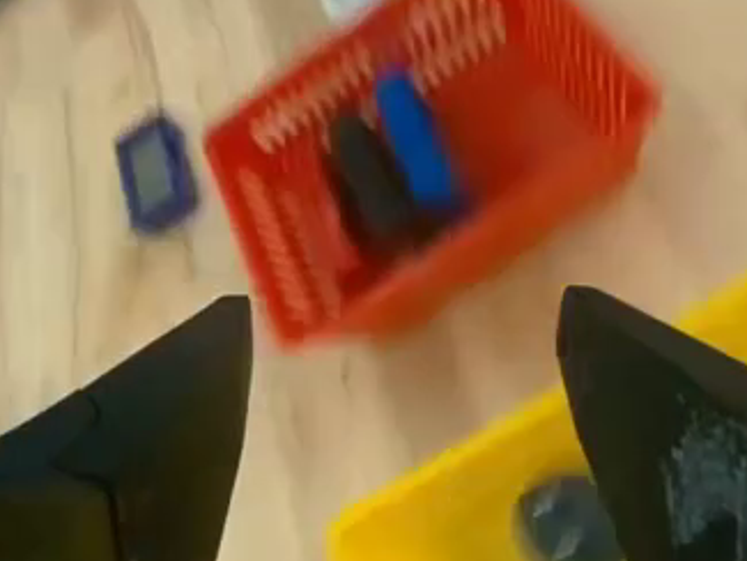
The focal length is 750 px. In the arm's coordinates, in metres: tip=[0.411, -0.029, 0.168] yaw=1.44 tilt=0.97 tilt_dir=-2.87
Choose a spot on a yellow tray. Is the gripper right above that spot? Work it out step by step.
Yellow tray: at (424, 541)
Where the gripper would land: (650, 473)
Offset right in the image ≈ -0.074 m
Offset up in the image ≈ -0.018 m
Image right, in the arm's axes = (cos(yaw), sin(yaw)) = (cos(1.44), sin(1.44)) = (0.130, 0.991)
Image up, in the arm's axes = (-sin(yaw), cos(yaw)) = (-0.991, 0.130)
Move = offset right × image right + offset up × image up = -0.074 × (0.130, 0.991) + (-0.018) × (-0.991, 0.130) = (0.008, -0.076) m
New position = tip + move = (0.411, -0.029) + (0.008, -0.076) = (0.419, -0.105) m
Length of the move = √(0.008² + (-0.076)²) = 0.076 m
Lined up (within 0.02 m)? 0.076 ≥ 0.02, so no
